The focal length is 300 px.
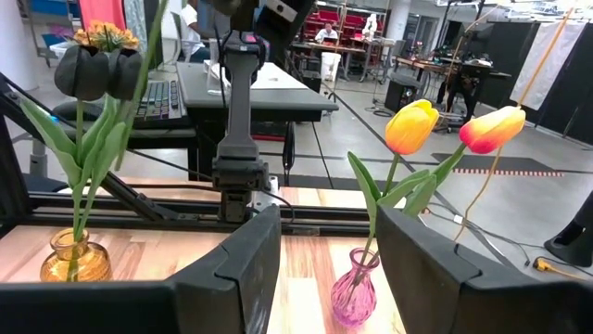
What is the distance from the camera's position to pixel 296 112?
0.912m

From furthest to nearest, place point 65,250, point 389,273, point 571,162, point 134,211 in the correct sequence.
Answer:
point 571,162, point 134,211, point 65,250, point 389,273

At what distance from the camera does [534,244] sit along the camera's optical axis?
7.058 ft

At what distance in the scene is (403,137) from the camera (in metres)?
0.231

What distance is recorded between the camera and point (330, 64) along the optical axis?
539.7 cm

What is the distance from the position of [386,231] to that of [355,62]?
6.426 metres

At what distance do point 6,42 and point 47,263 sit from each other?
14.029 feet

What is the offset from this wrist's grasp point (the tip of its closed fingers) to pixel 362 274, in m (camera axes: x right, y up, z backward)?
(0.069, -0.116, -0.273)

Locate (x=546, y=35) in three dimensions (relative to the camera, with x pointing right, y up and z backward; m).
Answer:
(3.636, 1.968, -4.386)

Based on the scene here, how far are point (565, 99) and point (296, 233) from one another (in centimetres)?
596.1

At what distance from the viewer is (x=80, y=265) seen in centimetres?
32.9

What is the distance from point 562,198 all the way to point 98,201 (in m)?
3.774

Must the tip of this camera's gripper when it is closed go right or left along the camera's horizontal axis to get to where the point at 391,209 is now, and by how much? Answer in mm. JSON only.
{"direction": "right", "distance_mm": 20}

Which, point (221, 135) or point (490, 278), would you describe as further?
point (221, 135)

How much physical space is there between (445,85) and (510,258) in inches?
127.61

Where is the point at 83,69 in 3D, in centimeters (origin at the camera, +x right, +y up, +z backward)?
(-17.4, 8.0, -23.7)

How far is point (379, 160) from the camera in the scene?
127.29 inches

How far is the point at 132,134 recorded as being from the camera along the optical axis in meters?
0.752

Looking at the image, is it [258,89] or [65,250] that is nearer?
[65,250]

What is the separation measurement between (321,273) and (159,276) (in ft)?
0.829

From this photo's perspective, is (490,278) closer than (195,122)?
Yes

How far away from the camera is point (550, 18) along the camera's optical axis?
432.7cm

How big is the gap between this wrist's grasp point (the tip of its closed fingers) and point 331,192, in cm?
62.6

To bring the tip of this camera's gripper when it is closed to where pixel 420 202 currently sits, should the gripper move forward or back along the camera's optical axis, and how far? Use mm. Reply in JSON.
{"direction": "forward", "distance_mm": 179}

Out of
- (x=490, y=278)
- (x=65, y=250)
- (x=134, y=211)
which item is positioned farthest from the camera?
(x=134, y=211)

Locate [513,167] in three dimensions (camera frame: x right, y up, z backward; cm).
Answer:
(250.8, 1.4, -349.0)

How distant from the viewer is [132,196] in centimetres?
50.1
